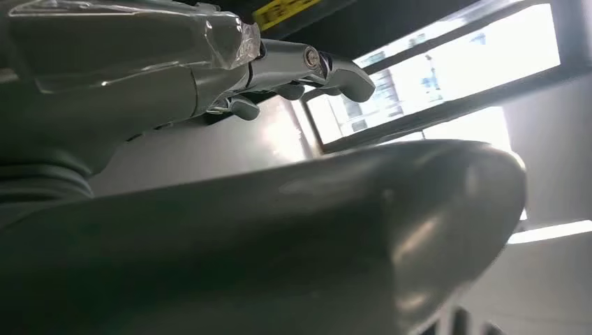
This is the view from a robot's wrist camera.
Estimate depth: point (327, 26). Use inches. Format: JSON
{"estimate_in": 12.8}

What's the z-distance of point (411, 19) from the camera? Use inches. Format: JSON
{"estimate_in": 12.1}

